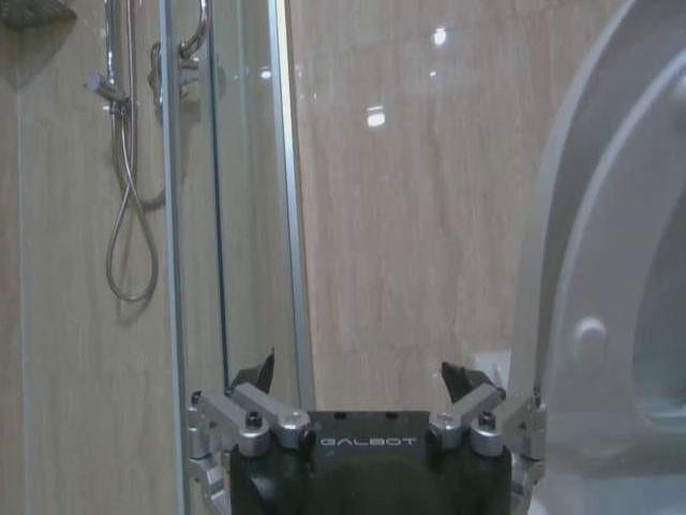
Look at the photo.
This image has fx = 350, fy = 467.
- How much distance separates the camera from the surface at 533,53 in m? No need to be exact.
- Estimated at 0.85m.
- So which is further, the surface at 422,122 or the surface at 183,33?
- The surface at 422,122 is farther.
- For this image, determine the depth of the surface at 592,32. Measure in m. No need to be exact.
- That's 0.81m.
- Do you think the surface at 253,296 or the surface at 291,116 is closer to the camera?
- The surface at 253,296 is the nearer one.
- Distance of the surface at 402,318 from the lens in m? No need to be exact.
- I'd estimate 0.82m.
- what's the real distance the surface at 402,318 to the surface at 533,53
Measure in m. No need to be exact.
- Around 0.59m.
